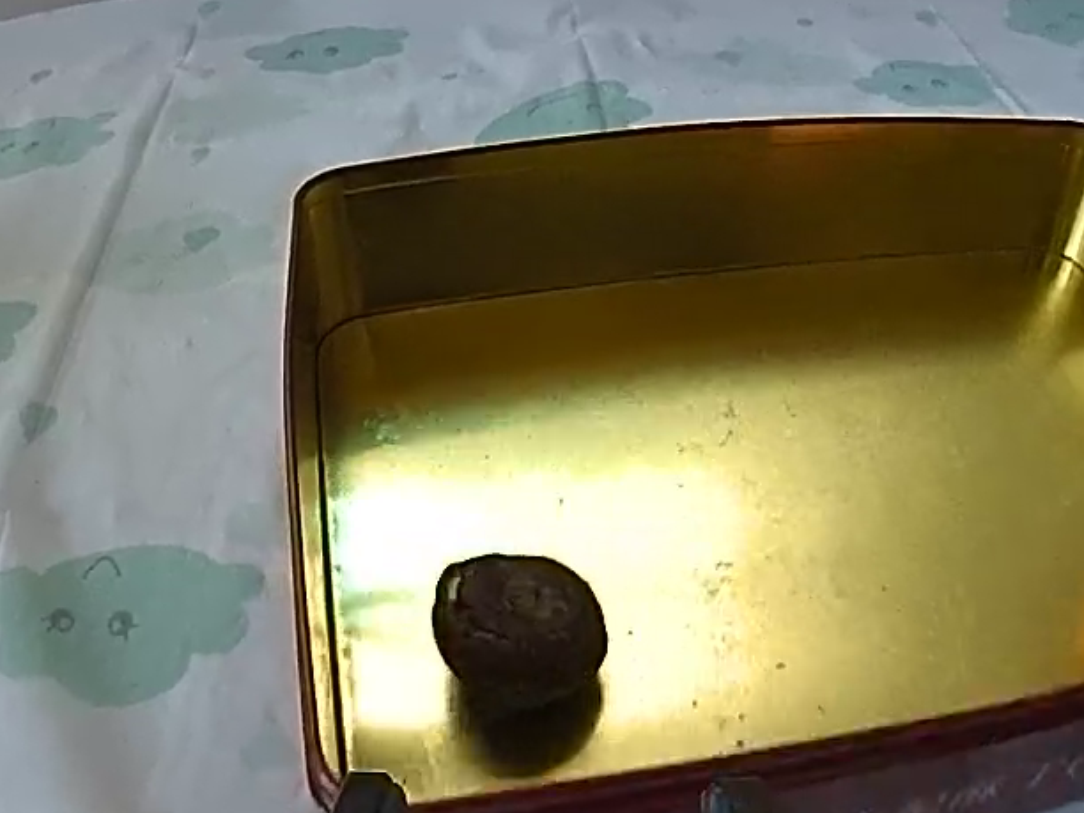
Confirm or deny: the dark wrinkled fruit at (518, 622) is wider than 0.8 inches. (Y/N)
Y

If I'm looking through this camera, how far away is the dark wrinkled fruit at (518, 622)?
Maybe 8.0 inches.

